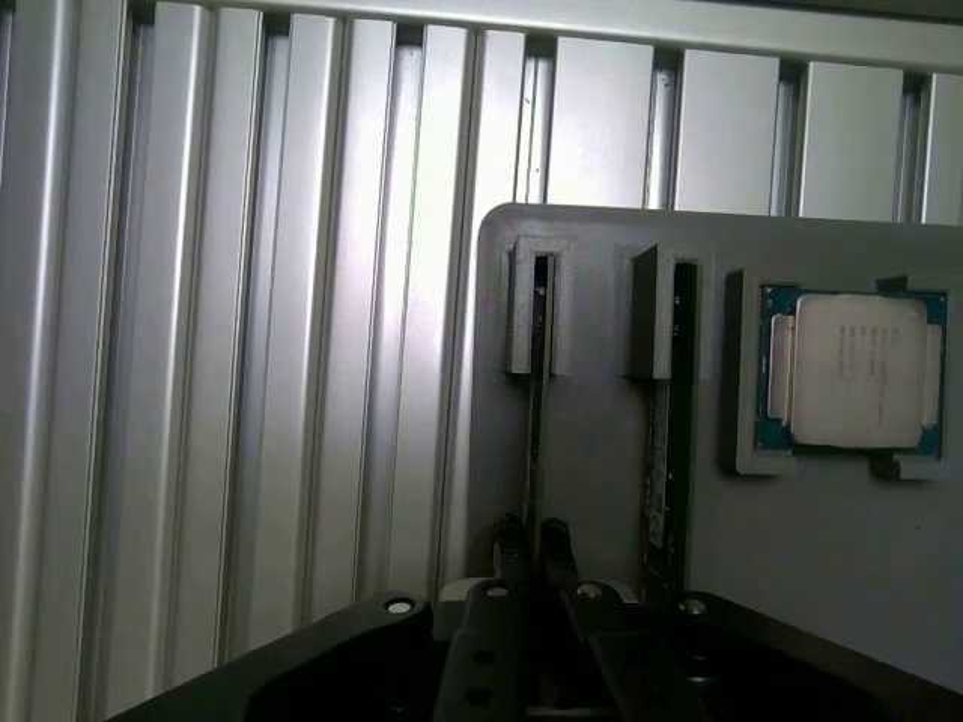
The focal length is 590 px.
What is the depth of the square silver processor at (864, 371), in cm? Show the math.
True span ≈ 4.8 cm
Edge pixels: (771, 367), (938, 375)
Apparent span = sqrt((938 - 771)^2 + (375 - 367)^2) = 167 px
Depth = focal length * true span / apparent span = 590 * 4.8 / 167 = 17.0 cm
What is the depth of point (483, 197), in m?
0.178
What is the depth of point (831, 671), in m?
0.080
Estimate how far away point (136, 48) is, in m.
0.178
